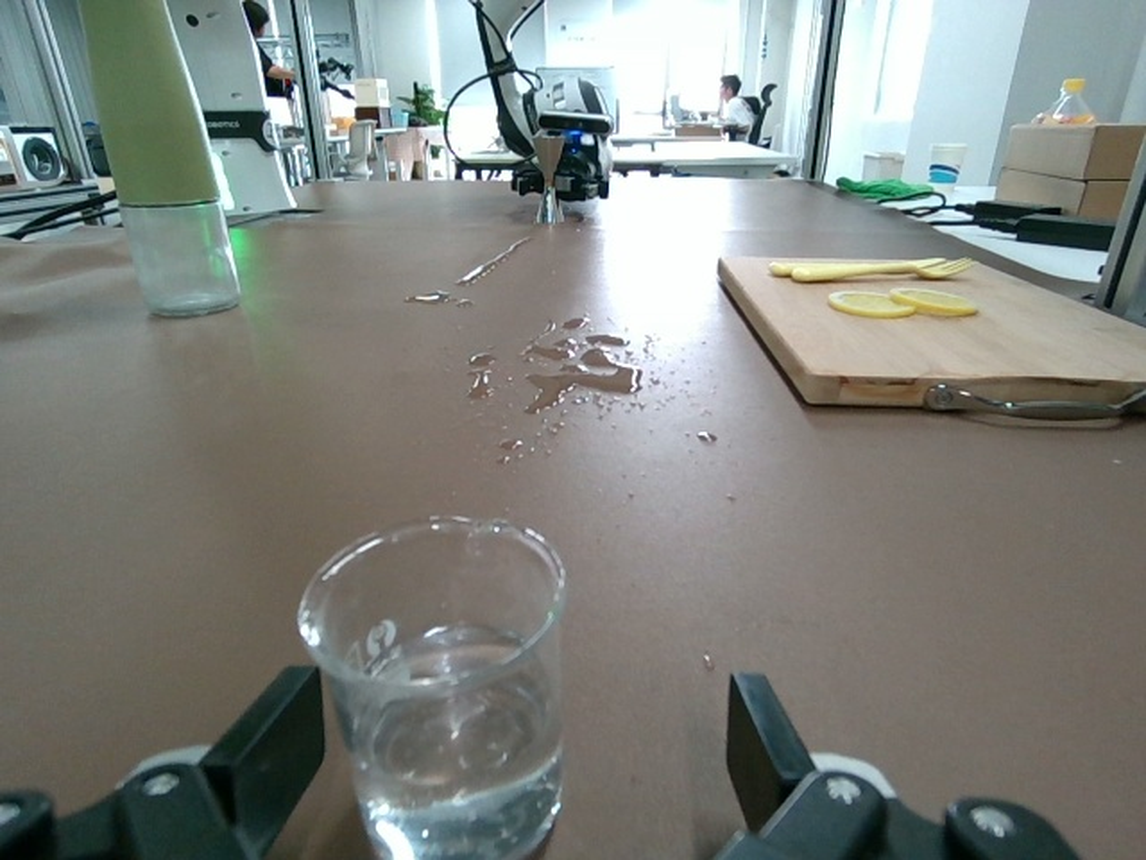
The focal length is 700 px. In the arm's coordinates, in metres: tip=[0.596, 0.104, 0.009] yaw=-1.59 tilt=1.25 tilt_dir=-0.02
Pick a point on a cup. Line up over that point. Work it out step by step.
Cup: pixel (427, 626)
Spot straight below the gripper: (531, 685)
Offset right in the picture ≈ -0.027 m
Offset up in the picture ≈ 0.017 m
Picture right, in the arm's axes = (cos(yaw), sin(yaw)) = (cos(-1.59), sin(-1.59)) = (-0.019, -1.000)
Picture up, in the arm's axes = (-sin(yaw), cos(yaw)) = (1.000, -0.019)
Move = offset right · picture right + offset up · picture up = -0.027 · (-0.019, -1.000) + 0.017 · (1.000, -0.019) = (0.018, 0.027) m
Goal = tip + move = (0.596, 0.104) + (0.018, 0.027) = (0.614, 0.131) m
Distance to move = √(0.018² + 0.027²) = 0.032 m
Already lined up (within 0.02 m)? 0.032 ≥ 0.02, so no
